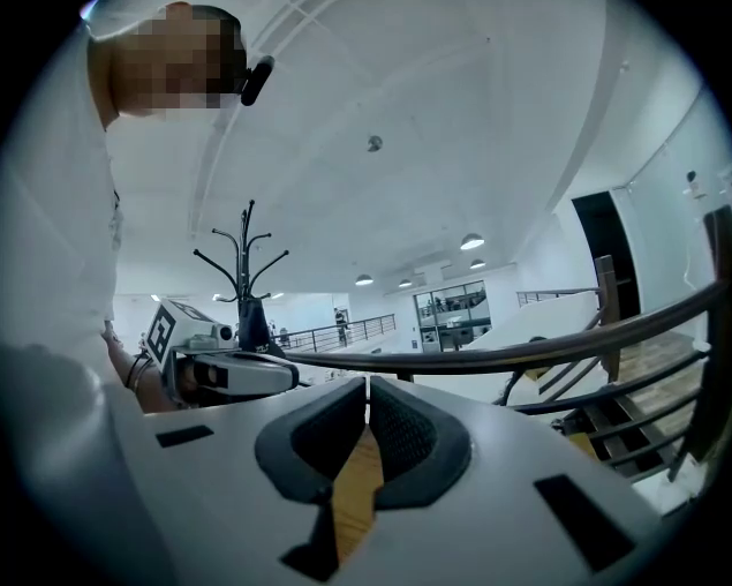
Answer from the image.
How far apart are pixel (x=248, y=279) and pixel (x=302, y=198) in real space, point to point? Reply in plain English.
The Euclidean distance from pixel (x=248, y=279) to pixel (x=302, y=198) measures 10 feet.
Which is the more distant of pixel (x=259, y=321) and pixel (x=339, y=195)? Reply in plain English.
Between pixel (x=259, y=321) and pixel (x=339, y=195), the greater distance from the camera belongs to pixel (x=339, y=195).
What distance is pixel (x=232, y=190) from the camera at? Reply in plain English.
The distance between the camera and pixel (x=232, y=190) comes out to 8 feet.
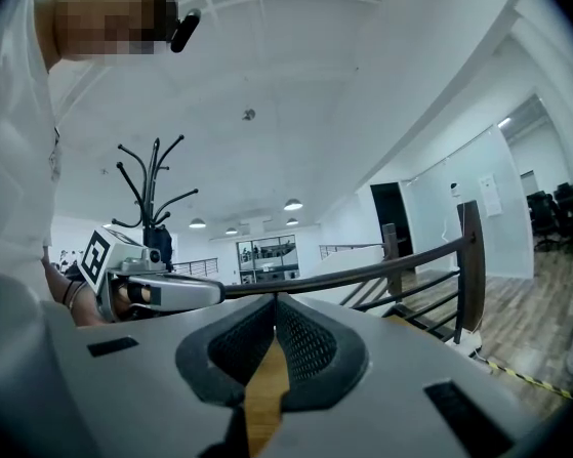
How far apart are pixel (x=155, y=129) and pixel (x=409, y=290) in real space, point to point? Reply in plain English.
The Euclidean distance from pixel (x=155, y=129) to pixel (x=409, y=290) measures 14 feet.
Which is the more distant of pixel (x=393, y=262) and pixel (x=291, y=202)? Reply in plain English.
Between pixel (x=393, y=262) and pixel (x=291, y=202), the greater distance from the camera belongs to pixel (x=291, y=202).
What distance is pixel (x=155, y=129) from the camera at? Reply in plain English.
The distance between the camera and pixel (x=155, y=129) comes out to 7 feet.
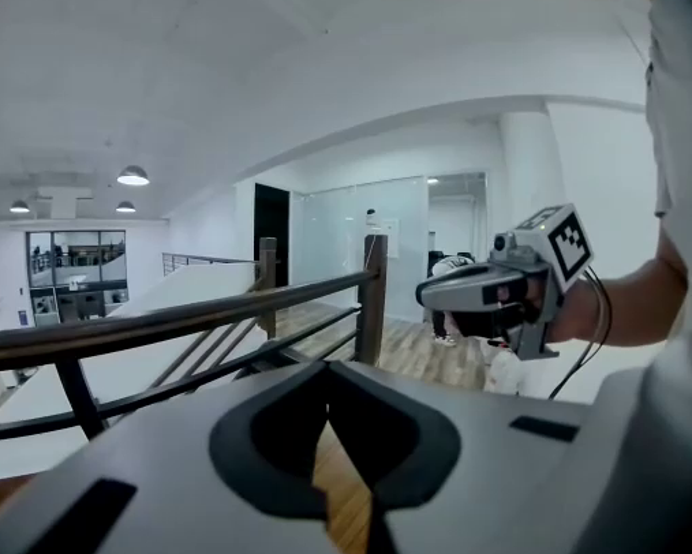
How far apart are pixel (x=281, y=205) and pixel (x=296, y=149) in real space, point to point? Reply in plain English.
The Euclidean distance from pixel (x=281, y=205) to pixel (x=296, y=149) measures 8 feet.
Which is the more distant of pixel (x=235, y=157) and pixel (x=401, y=285)? Reply in plain English.
Between pixel (x=235, y=157) and pixel (x=401, y=285), the greater distance from the camera belongs to pixel (x=401, y=285).
What distance is pixel (x=183, y=163) from the camera at? Reply in plain English.
The distance between the camera and pixel (x=183, y=163) comes out to 10 feet.
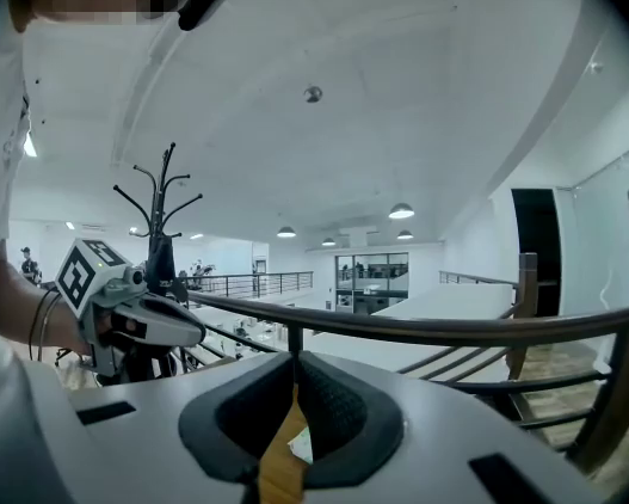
How far apart are pixel (x=369, y=360) and pixel (x=245, y=157) in real space, point to point? Reply in plain English.
The Euclidean distance from pixel (x=369, y=360) to pixel (x=245, y=157) measures 14 feet.
Which is the more distant of pixel (x=300, y=249) and pixel (x=195, y=321)? Reply in plain English.
Between pixel (x=300, y=249) and pixel (x=195, y=321), the greater distance from the camera belongs to pixel (x=300, y=249).
What distance is pixel (x=245, y=157) from the camera at? Reply in plain English.
The distance between the camera and pixel (x=245, y=157) comes out to 11 feet.
